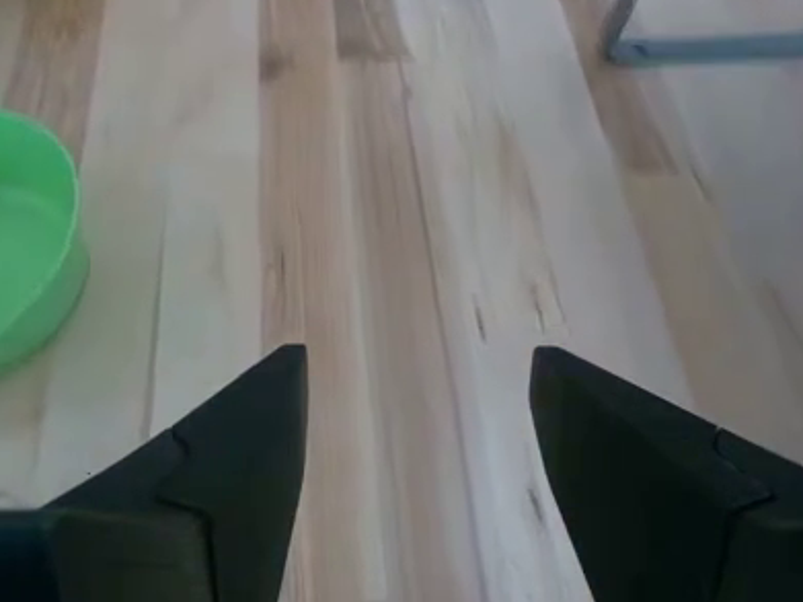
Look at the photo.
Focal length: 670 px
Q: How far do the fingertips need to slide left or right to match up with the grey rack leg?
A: 23.7 centimeters right or so.
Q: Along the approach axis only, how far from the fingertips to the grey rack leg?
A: 29.1 centimeters along the approach axis.
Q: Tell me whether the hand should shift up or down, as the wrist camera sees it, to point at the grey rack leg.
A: Move up in the image.
